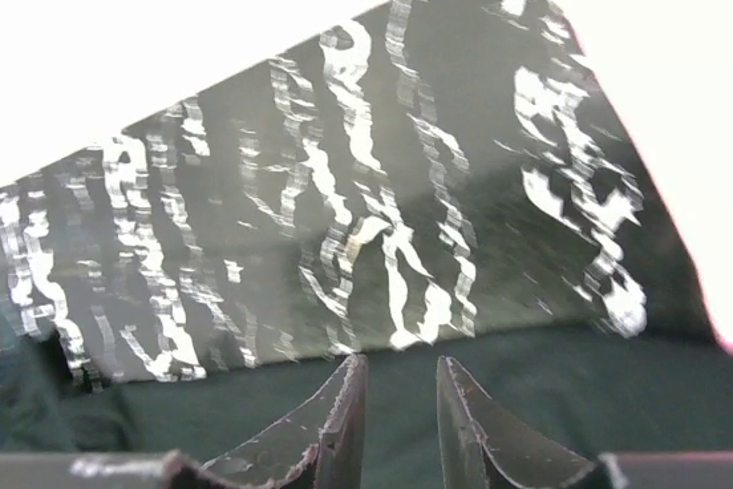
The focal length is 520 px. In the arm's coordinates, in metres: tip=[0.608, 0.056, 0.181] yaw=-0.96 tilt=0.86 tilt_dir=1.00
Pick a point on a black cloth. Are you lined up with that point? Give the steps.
Black cloth: at (596, 392)
Where the gripper would land if lowered vertically: (518, 309)
Gap right in the picture ≈ 0.044 m
Gap up in the picture ≈ -0.045 m
Picture right, in the arm's axes = (cos(yaw), sin(yaw)) = (cos(-0.96), sin(-0.96)) = (0.574, -0.819)
Picture up, in the arm's axes = (-sin(yaw), cos(yaw)) = (0.819, 0.574)
Move = gap right × picture right + gap up × picture up = 0.044 × (0.574, -0.819) + (-0.045) × (0.819, 0.574) = (-0.012, -0.062) m
Goal = tip + move = (0.608, 0.056) + (-0.012, -0.062) = (0.596, -0.006) m
Length of the move = √((-0.012)² + (-0.062)²) = 0.063 m
Lined up (within 0.02 m)? 0.063 ≥ 0.02, so no
